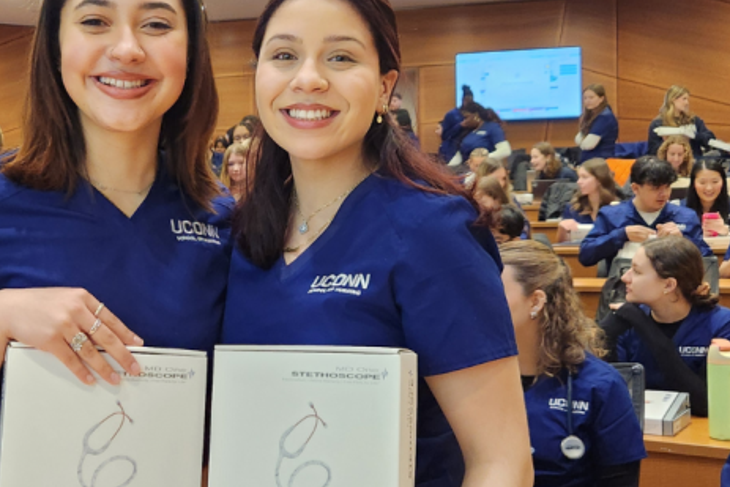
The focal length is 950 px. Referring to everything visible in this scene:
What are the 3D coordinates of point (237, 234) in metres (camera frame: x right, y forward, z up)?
(-0.16, 1.17, 0.01)

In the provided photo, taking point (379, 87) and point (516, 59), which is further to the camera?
point (516, 59)

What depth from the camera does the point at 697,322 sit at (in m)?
3.48

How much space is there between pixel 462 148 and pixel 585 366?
26.7 feet

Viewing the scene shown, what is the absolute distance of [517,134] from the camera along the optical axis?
14.0m

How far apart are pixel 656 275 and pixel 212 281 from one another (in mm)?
2605

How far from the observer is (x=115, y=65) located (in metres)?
1.07

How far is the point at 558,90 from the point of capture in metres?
13.6

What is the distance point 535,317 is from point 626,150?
989 cm

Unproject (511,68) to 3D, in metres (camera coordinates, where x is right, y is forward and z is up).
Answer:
(1.99, 13.72, 2.44)

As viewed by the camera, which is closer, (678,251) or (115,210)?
(115,210)

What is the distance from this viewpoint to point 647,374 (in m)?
3.54

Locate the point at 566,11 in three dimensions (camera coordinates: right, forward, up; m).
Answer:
(2.69, 13.49, 3.15)

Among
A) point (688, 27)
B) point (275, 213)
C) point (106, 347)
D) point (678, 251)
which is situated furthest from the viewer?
point (688, 27)

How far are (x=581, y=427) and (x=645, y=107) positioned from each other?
11662 millimetres

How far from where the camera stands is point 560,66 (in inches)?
534

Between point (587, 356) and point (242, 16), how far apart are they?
456 inches

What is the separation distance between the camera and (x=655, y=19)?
1313 centimetres

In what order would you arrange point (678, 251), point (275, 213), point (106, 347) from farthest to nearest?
1. point (678, 251)
2. point (275, 213)
3. point (106, 347)

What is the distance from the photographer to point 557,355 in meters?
2.50

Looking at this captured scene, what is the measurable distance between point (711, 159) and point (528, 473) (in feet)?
29.7

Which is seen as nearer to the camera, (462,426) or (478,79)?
(462,426)

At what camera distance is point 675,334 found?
3.50 metres
